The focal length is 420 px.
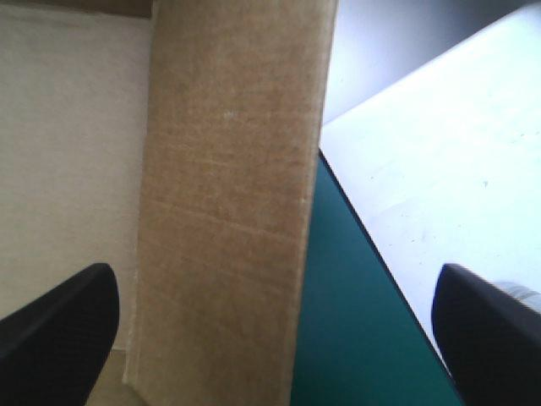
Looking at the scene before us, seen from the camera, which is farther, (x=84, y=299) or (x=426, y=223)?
(x=426, y=223)

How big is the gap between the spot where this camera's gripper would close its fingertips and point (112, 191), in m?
0.144

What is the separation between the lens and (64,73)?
0.748 feet

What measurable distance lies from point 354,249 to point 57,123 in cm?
18.0

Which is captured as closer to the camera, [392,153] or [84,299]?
[84,299]

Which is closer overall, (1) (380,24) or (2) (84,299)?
(2) (84,299)

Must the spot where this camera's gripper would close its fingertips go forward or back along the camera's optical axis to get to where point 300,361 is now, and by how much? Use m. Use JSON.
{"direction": "forward", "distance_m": 0.124}

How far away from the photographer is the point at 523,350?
0.083m

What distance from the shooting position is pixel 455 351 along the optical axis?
0.109m

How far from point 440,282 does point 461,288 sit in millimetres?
12

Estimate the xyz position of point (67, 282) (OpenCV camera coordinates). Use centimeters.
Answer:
(-5.0, 2.5, 10.5)

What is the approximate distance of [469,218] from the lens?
0.251m

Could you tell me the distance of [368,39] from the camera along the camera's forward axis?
24.5 cm

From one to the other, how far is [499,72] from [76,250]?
0.861 ft

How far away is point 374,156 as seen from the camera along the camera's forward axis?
0.248 meters

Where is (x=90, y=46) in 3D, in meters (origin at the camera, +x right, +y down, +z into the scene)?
(-0.097, -0.074, 0.229)

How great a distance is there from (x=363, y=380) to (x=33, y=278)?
0.646 feet

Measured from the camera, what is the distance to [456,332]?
10.9 centimetres

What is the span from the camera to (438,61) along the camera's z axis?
0.247 m

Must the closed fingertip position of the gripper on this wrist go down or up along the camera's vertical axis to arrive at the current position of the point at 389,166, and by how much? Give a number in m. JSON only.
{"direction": "up", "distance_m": 0.042}

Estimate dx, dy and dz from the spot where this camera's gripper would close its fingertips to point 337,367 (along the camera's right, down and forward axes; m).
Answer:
(0.039, 0.076, 0.125)

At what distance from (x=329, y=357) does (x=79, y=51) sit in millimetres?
223

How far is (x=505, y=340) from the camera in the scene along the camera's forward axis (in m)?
0.089

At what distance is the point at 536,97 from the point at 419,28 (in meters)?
0.080

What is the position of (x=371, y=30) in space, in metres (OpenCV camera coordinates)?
(0.059, -0.089, 0.245)
